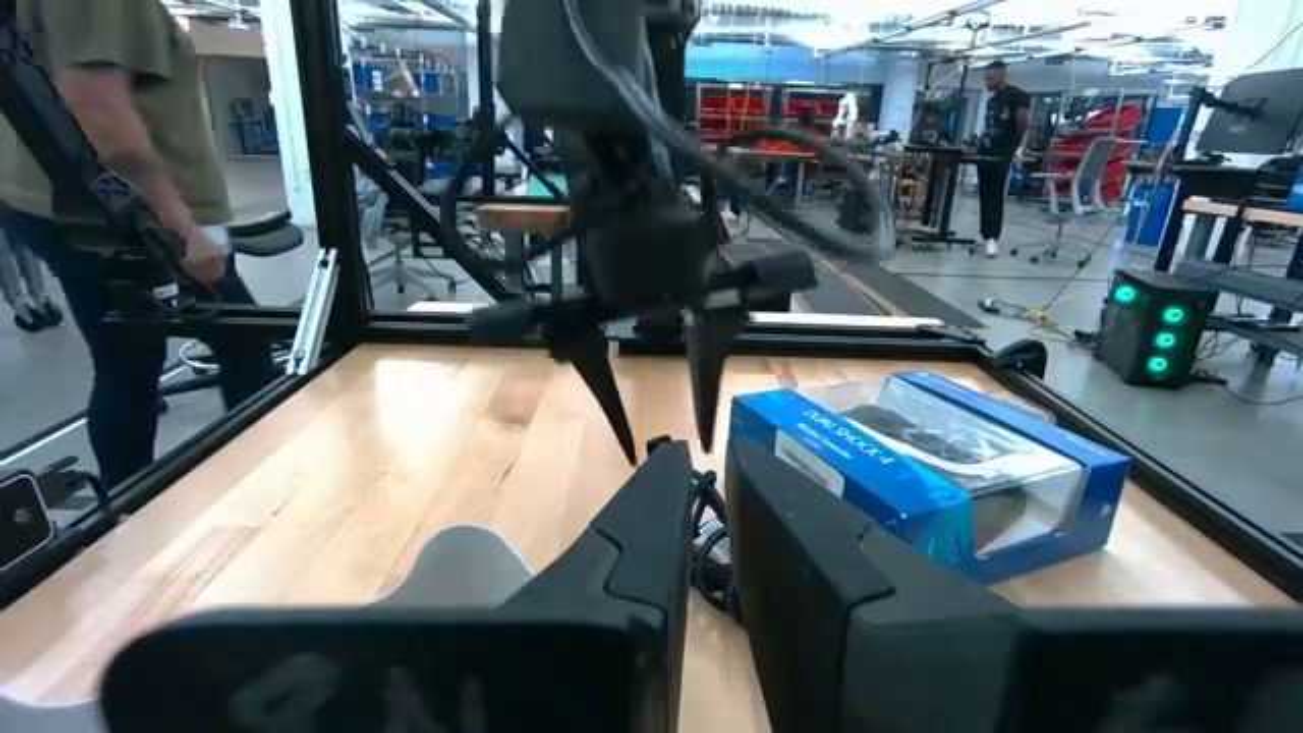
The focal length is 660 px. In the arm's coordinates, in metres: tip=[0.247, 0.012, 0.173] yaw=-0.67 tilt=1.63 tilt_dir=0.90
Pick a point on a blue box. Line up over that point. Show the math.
Blue box: pixel (980, 481)
Spot straight below the gripper: below the image
Offset right in the image ≈ 0.186 m
Offset up in the image ≈ 0.245 m
Image right, in the arm's axes = (cos(yaw), sin(yaw)) = (cos(-0.67), sin(-0.67)) = (0.784, -0.621)
Image up, in the arm's axes = (-sin(yaw), cos(yaw)) = (0.621, 0.784)
Move = offset right × image right + offset up × image up = 0.186 × (0.784, -0.621) + 0.245 × (0.621, 0.784) = (0.298, 0.077) m
Goal = tip + move = (0.247, 0.012) + (0.298, 0.077) = (0.545, 0.089) m
Length of the move = √(0.298² + 0.077²) = 0.308 m
Lined up already (within 0.02 m)? 0.308 ≥ 0.02, so no
